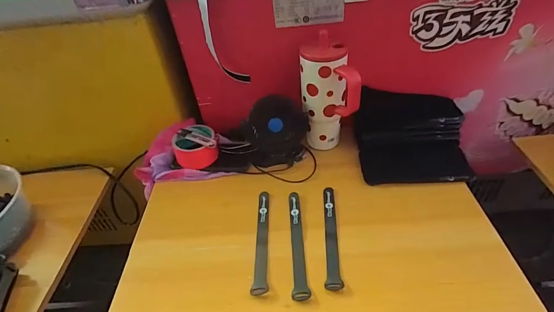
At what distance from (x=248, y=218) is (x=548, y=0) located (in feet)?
2.095

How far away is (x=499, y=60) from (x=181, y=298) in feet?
2.348

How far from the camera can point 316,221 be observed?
0.539m

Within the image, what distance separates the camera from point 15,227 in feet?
2.014

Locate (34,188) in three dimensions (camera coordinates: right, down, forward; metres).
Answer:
(-0.721, 0.095, 0.937)

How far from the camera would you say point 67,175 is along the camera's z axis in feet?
3.288

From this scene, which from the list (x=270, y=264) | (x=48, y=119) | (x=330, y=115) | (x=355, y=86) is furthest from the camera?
(x=48, y=119)

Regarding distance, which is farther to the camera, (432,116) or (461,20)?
(432,116)

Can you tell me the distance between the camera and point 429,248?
47.1 cm

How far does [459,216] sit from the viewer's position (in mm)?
493

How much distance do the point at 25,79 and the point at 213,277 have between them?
3.328 ft

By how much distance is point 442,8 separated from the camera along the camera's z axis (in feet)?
1.810

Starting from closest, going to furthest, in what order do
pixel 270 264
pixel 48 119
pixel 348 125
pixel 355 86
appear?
1. pixel 270 264
2. pixel 355 86
3. pixel 348 125
4. pixel 48 119

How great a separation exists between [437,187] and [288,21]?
1.297ft

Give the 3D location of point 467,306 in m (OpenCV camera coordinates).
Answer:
(0.250, 0.197, 0.413)

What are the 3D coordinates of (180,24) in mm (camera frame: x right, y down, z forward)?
(-179, -245, 586)

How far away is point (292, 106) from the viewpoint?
61.7 centimetres

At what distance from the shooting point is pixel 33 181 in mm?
935

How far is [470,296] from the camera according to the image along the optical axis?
0.420 metres

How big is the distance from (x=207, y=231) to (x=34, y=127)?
99.3cm

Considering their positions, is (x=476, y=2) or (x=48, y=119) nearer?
(x=476, y=2)

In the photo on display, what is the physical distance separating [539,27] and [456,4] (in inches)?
6.64
